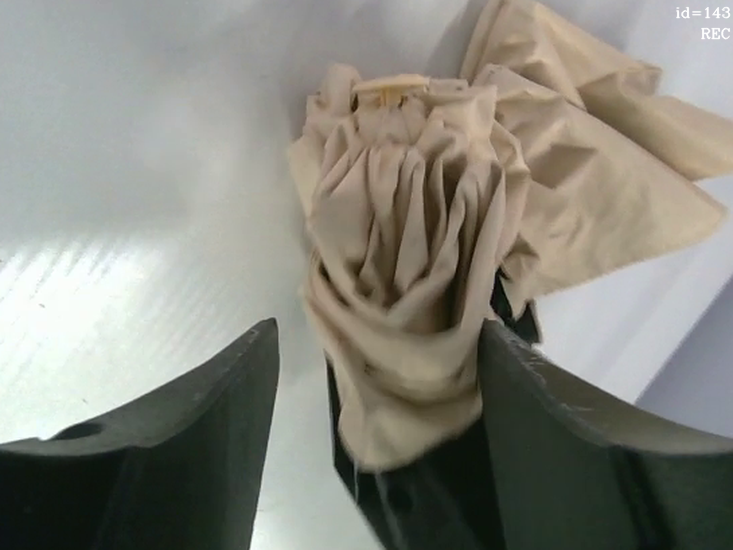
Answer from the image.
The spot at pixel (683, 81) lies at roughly 31.8 cm from the camera.
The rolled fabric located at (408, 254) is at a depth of 14.0 cm.
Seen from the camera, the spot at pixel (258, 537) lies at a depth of 28.6 cm.
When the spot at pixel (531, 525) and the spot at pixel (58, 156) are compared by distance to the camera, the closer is the spot at pixel (531, 525).
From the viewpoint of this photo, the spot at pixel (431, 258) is 14.2 cm away.
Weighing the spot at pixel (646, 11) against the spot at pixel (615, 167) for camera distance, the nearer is the spot at pixel (615, 167).
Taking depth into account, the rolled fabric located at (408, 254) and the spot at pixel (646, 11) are 21.4 cm apart.
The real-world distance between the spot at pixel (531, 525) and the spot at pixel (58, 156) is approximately 13.9 cm.
